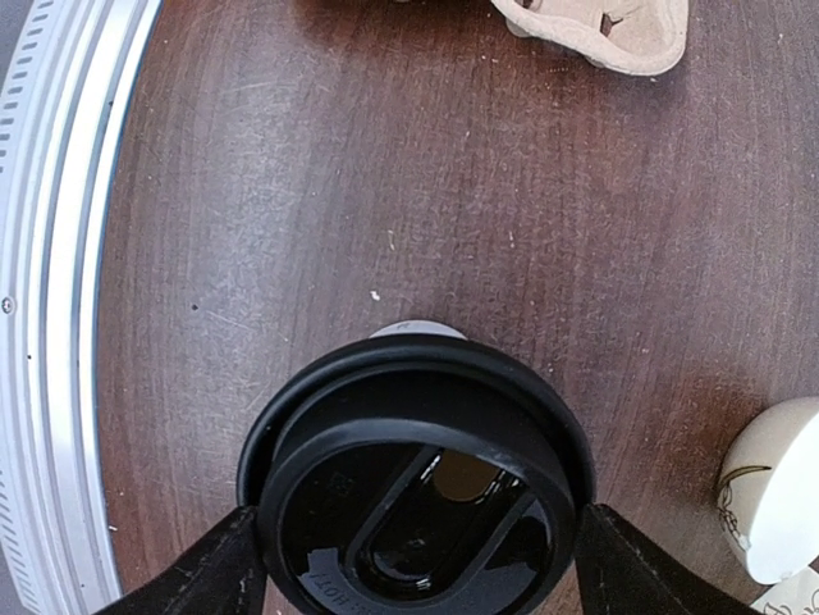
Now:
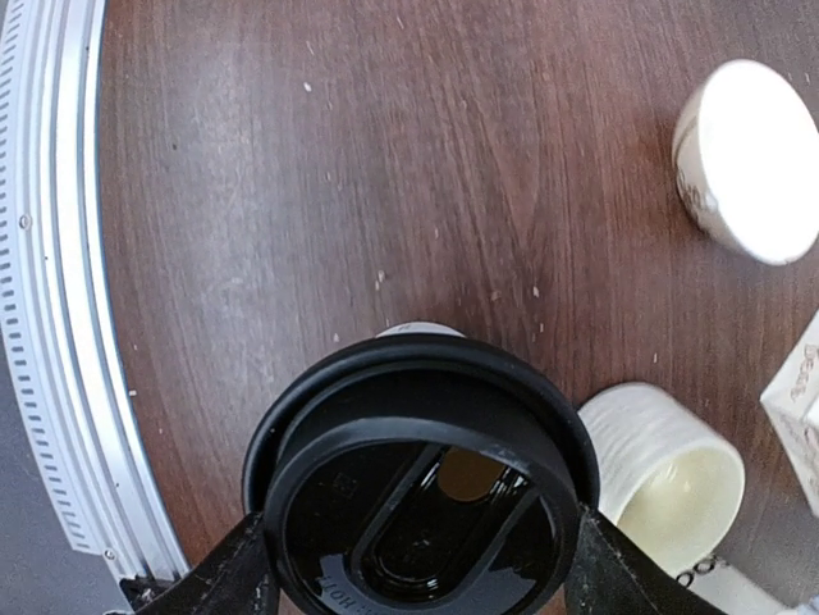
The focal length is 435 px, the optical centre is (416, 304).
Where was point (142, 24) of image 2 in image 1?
[181, 107]
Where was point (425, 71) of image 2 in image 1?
[521, 317]
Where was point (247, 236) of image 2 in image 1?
hidden
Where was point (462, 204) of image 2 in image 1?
hidden
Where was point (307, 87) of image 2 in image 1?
[375, 296]
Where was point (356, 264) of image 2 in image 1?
hidden
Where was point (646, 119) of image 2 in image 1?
[719, 407]
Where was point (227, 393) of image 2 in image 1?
hidden
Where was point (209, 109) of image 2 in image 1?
[245, 276]
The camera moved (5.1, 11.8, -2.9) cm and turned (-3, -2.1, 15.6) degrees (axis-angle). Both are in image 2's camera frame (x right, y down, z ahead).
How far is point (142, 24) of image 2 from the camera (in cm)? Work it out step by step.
Same point in image 1: (181, 107)
Lens distortion: too large to triangulate
Depth by eye ~ 21.8 cm
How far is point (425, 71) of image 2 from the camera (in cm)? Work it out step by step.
Same point in image 1: (521, 317)
Lens distortion: too large to triangulate
Depth by eye ~ 23.1 cm
